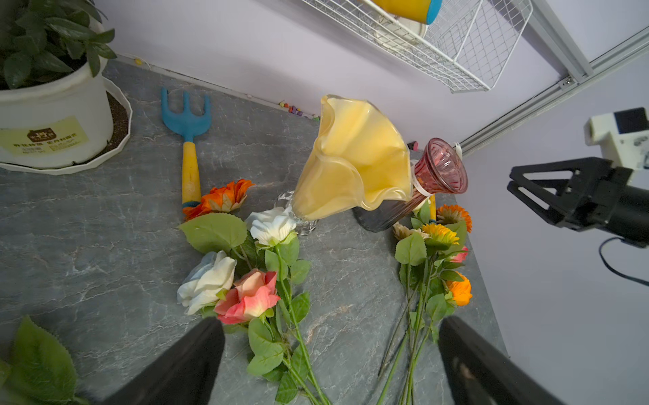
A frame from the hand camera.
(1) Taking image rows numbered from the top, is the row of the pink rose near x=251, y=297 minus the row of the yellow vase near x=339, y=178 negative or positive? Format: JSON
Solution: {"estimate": "positive"}
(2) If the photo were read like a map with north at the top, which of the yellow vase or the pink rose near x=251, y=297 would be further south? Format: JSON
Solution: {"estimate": "the pink rose"}
